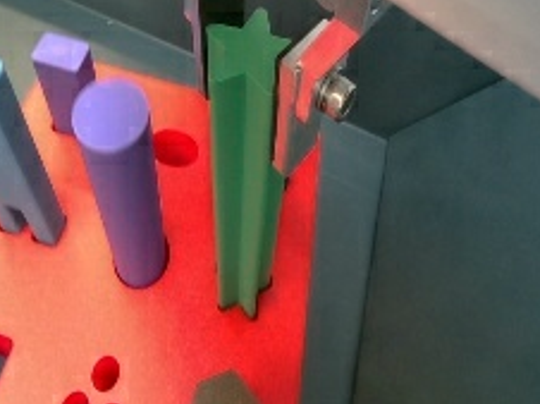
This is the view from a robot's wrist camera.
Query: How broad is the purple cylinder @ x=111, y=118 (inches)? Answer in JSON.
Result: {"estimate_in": 1.1}
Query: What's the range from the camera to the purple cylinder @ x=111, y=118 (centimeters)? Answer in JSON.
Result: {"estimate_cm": 15.8}
